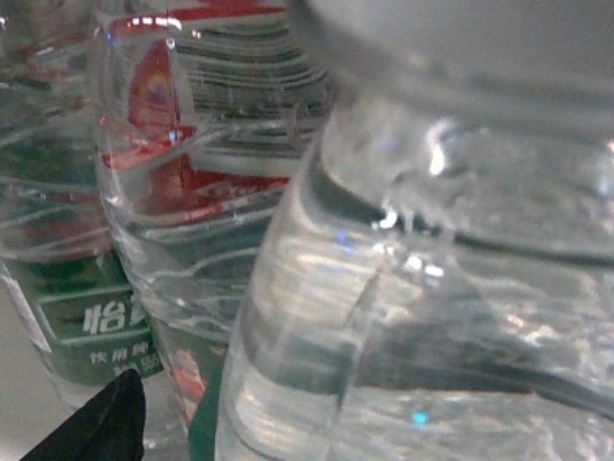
Which lies at the greater depth: pixel column 117, row 220 or pixel column 125, row 418? Pixel column 117, row 220 is the farther one.
What's the z-distance of pixel column 137, row 390 from the camera? Looks like 0.100 m.
Tell me the depth offset from pixel column 116, row 402 to pixel column 50, row 97. I'd say 0.062 m.
Give the 3D distance separating pixel column 137, row 390 and pixel column 125, row 418. That's roughly 0.007 m.
From where this photo was taken, how far away is pixel column 164, row 299? Maybe 0.148 m.
Need depth of pixel column 173, row 234 from the camera. I'd estimate 0.137 m.
What's the spatial distance between pixel column 164, row 299 and pixel column 117, row 220? That's roughly 0.021 m.
How far from pixel column 173, row 234 is pixel column 116, row 402? Somewhere around 0.051 m.
